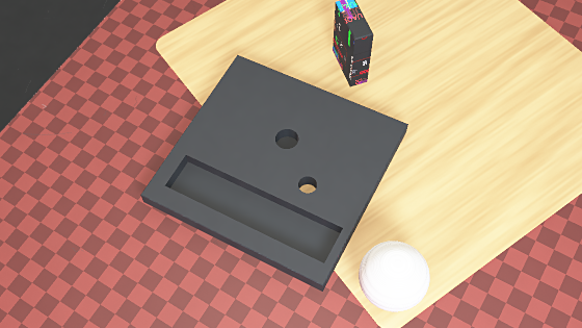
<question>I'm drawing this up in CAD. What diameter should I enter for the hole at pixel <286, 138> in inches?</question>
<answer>0.7</answer>
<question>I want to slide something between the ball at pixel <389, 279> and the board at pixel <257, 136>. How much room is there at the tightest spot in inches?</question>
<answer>0.7</answer>
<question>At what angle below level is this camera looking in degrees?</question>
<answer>61</answer>
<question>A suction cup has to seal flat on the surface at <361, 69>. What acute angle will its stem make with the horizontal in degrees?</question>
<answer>0</answer>
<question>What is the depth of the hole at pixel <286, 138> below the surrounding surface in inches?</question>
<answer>0.4</answer>
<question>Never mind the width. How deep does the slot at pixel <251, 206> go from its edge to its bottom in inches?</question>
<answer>0.4</answer>
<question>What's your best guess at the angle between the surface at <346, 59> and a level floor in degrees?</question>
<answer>90</answer>
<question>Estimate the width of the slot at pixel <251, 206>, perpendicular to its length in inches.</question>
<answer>1.1</answer>
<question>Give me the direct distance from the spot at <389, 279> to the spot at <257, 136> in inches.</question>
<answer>5.7</answer>
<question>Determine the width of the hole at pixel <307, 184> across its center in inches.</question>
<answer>0.5</answer>
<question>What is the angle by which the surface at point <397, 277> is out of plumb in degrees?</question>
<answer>67</answer>
